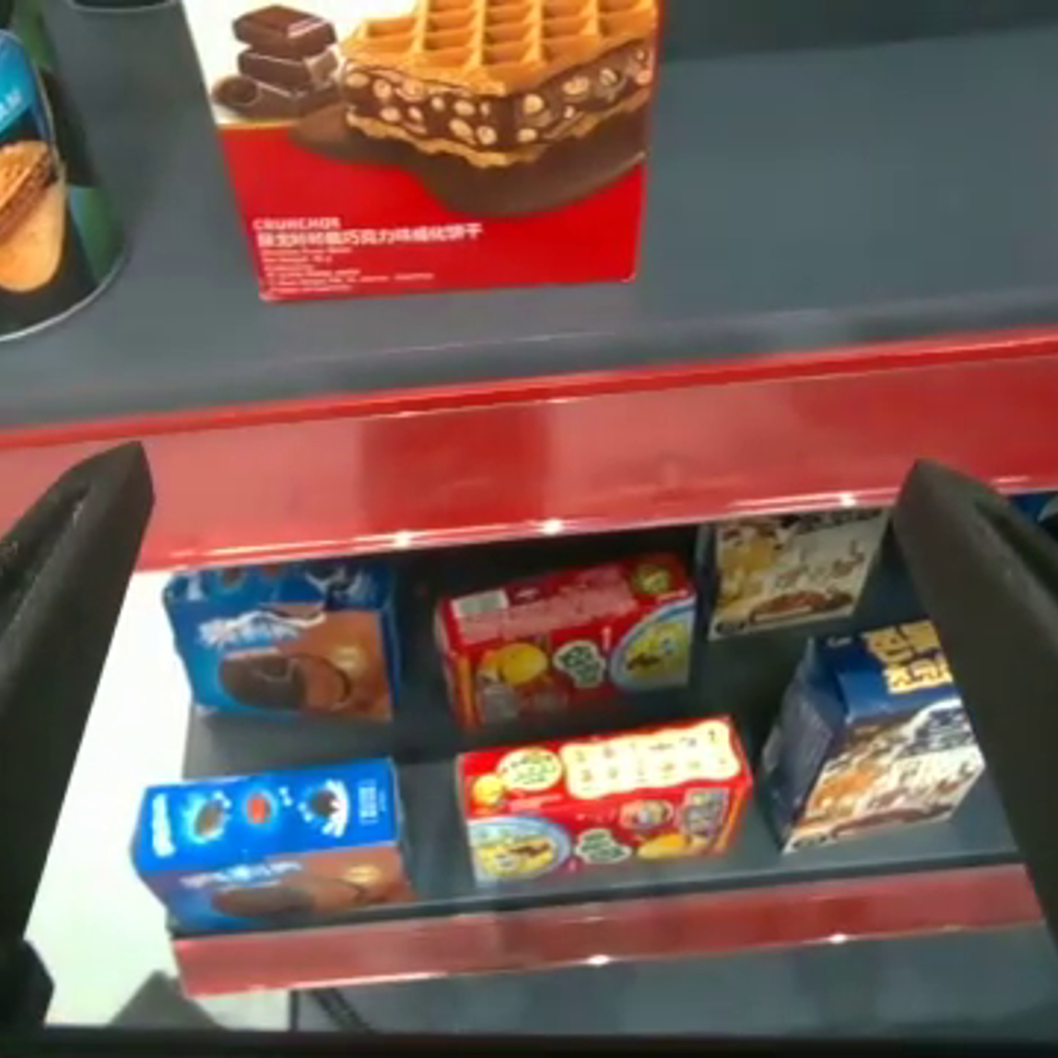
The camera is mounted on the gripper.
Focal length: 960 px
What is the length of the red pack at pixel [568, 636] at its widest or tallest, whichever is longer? Somewhere around 14.8 centimeters.
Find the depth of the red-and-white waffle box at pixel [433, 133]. Around 21.0 centimeters.
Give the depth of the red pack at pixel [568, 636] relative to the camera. That's 56.4 centimeters.
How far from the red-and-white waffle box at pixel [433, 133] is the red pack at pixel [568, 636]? Best guess: 39.0 centimeters.
